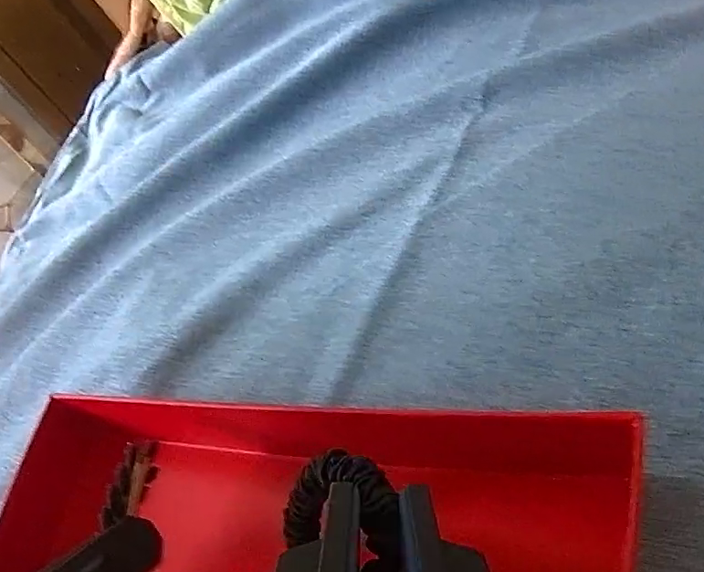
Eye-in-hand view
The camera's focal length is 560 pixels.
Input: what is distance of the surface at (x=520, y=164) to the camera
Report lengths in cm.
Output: 23.5 cm
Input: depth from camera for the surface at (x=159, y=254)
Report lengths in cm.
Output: 30.6 cm
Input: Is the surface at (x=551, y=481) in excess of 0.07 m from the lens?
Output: yes
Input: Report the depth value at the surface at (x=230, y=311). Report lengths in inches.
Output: 10.1 in
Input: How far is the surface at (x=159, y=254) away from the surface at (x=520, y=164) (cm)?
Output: 19.9 cm
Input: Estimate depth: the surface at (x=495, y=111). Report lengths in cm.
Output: 26.7 cm
